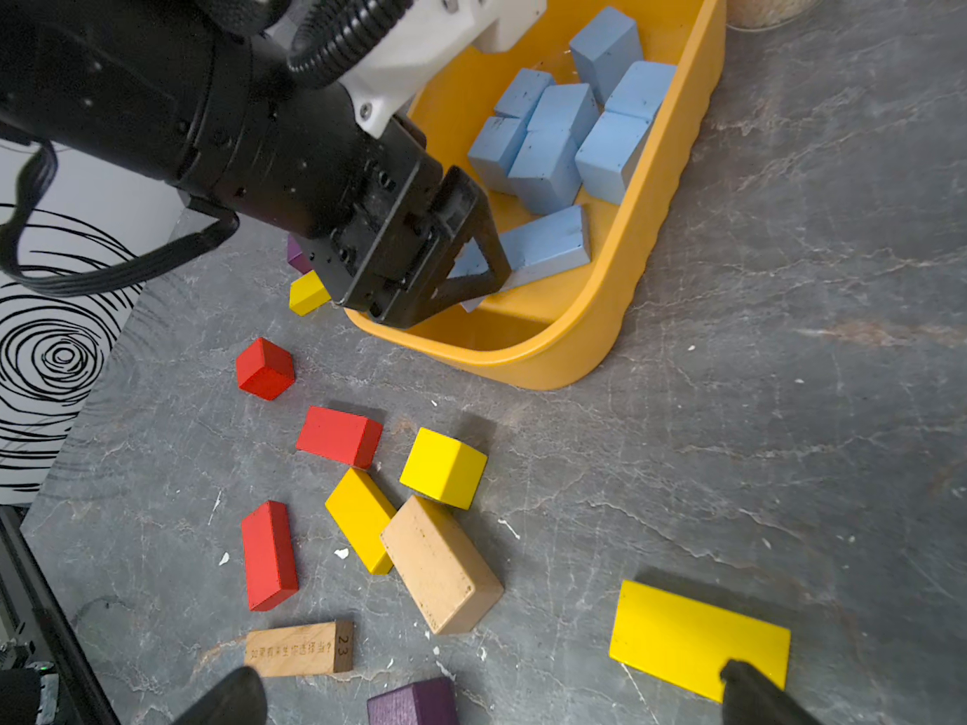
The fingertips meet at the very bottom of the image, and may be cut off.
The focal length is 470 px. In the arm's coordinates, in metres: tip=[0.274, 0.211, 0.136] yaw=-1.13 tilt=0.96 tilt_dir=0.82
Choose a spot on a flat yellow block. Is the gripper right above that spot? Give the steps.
Flat yellow block: pixel (686, 633)
Spot straight below the gripper: (625, 660)
Gap right in the image ≈ 0.023 m
Gap up in the image ≈ 0.009 m
Image right, in the arm's axes = (cos(yaw), sin(yaw)) = (cos(-1.13), sin(-1.13)) = (0.427, -0.904)
Image up, in the arm's axes = (-sin(yaw), cos(yaw)) = (0.904, 0.427)
Move = gap right × image right + gap up × image up = 0.023 × (0.427, -0.904) + 0.009 × (0.904, 0.427) = (0.018, -0.017) m
Goal = tip + move = (0.274, 0.211) + (0.018, -0.017) = (0.292, 0.194) m
Length of the move = √(0.018² + (-0.017)²) = 0.025 m
Lined up (within 0.02 m)? 0.025 ≥ 0.02, so no
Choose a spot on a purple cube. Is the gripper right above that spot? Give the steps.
Purple cube: pixel (411, 724)
Spot straight below the gripper: (625, 660)
Gap right in the image ≈ -0.093 m
Gap up in the image ≈ -0.026 m
Image right, in the arm's axes = (cos(yaw), sin(yaw)) = (cos(-1.13), sin(-1.13)) = (0.427, -0.904)
Image up, in the arm's axes = (-sin(yaw), cos(yaw)) = (0.904, 0.427)
Move = gap right × image right + gap up × image up = -0.093 × (0.427, -0.904) + (-0.026) × (0.904, 0.427) = (-0.063, 0.073) m
Goal = tip + move = (0.274, 0.211) + (-0.063, 0.073) = (0.211, 0.284) m
Length of the move = √((-0.063)² + 0.073²) = 0.096 m
Lined up (within 0.02 m)? 0.096 ≥ 0.02, so no
